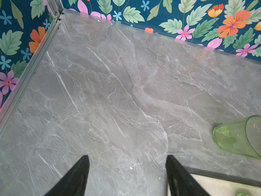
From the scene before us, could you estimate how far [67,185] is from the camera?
0.063 m

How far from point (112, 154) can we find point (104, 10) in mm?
440

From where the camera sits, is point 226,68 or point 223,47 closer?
point 226,68

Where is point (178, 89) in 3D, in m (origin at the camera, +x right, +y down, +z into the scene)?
(0.148, -0.024, 0.342)

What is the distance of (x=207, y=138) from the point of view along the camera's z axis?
0.997 ft

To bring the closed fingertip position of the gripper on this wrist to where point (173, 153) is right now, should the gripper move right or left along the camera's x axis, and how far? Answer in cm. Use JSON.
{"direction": "right", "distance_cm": 11.0}

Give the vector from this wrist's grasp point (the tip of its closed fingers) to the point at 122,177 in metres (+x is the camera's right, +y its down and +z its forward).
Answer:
(-0.015, 0.116, 0.153)

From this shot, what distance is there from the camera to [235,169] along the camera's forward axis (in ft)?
0.941

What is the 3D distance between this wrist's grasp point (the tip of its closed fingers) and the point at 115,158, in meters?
0.186

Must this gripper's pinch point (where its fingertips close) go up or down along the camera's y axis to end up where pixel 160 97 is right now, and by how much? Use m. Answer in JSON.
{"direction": "up", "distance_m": 0.054}

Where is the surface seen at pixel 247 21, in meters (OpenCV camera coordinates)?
(0.364, -0.221, 0.350)

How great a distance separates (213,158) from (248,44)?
41.3 centimetres

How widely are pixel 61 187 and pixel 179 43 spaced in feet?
1.554

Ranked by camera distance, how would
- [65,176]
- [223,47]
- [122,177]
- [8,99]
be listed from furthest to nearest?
1. [223,47]
2. [8,99]
3. [122,177]
4. [65,176]

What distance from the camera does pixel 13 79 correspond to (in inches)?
12.62

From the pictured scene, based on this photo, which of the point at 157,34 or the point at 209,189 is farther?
the point at 157,34

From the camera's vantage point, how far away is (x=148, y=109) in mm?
308

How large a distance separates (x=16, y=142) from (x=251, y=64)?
0.760 m

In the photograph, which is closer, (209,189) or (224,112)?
(209,189)

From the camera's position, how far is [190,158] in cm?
28.0

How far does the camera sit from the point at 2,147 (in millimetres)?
233

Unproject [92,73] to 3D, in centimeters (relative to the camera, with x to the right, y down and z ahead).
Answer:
(-11.2, -6.7, 32.0)

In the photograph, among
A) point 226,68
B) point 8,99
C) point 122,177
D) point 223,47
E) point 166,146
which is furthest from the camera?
point 223,47

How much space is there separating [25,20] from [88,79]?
0.838 ft

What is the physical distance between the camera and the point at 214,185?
10.38 inches

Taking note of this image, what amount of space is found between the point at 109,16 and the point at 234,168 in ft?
1.918

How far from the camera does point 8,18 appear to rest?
28.0 centimetres
